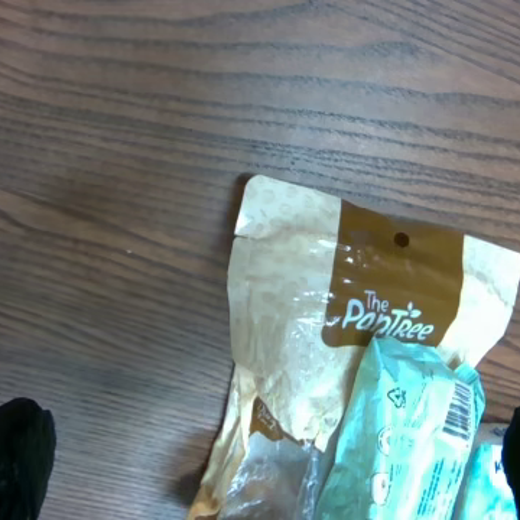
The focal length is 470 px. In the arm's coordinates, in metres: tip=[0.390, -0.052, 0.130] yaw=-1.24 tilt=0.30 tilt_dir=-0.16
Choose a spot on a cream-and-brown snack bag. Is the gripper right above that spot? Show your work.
Cream-and-brown snack bag: pixel (348, 275)
Spot straight below the gripper: (235, 293)
Error right in the image ≈ 0.047 m
Error up in the image ≈ 0.008 m
Image right, in the arm's axes = (cos(yaw), sin(yaw)) = (cos(-1.24), sin(-1.24)) = (0.325, -0.946)
Image up, in the arm's axes = (-sin(yaw), cos(yaw)) = (0.946, 0.325)
Move = error right * image right + error up * image up = 0.047 * (0.325, -0.946) + 0.008 * (0.946, 0.325) = (0.023, -0.042) m
New position = tip + move = (0.390, -0.052) + (0.023, -0.042) = (0.413, -0.094) m
Length of the move = sqrt(0.023^2 + (-0.042)^2) = 0.048 m
Lined up (within 0.02 m)? 0.048 >= 0.02, so no
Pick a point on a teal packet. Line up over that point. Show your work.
Teal packet: pixel (415, 409)
Spot straight below the gripper: (235, 293)
Error right in the image ≈ 0.075 m
Error up in the image ≈ -0.049 m
Image right, in the arm's axes = (cos(yaw), sin(yaw)) = (cos(-1.24), sin(-1.24)) = (0.325, -0.946)
Image up, in the arm's axes = (-sin(yaw), cos(yaw)) = (0.946, 0.325)
Move = error right * image right + error up * image up = 0.075 * (0.325, -0.946) + (-0.049) * (0.946, 0.325) = (-0.022, -0.087) m
New position = tip + move = (0.390, -0.052) + (-0.022, -0.087) = (0.368, -0.139) m
Length of the move = sqrt((-0.022)^2 + (-0.087)^2) = 0.090 m
Lined up before the move (within 0.02 m)? 0.090 >= 0.02, so no
